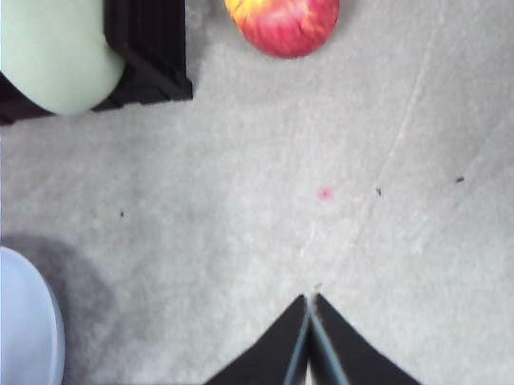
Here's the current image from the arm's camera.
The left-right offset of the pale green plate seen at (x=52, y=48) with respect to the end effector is 128 mm left.
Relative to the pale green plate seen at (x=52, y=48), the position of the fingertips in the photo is lower.
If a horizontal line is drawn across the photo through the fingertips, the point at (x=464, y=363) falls below it.
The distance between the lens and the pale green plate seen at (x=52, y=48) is 213 mm.
